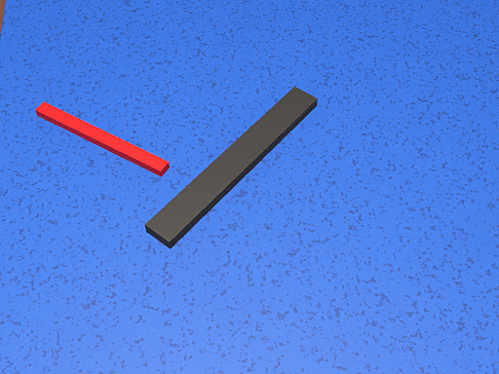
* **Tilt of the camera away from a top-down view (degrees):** 38
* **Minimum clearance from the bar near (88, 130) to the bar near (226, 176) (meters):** 0.03
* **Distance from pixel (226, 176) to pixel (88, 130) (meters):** 0.16
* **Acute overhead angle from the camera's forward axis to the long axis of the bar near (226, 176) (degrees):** 38
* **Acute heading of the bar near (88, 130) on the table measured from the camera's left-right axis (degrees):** 31
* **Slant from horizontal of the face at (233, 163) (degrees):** 0
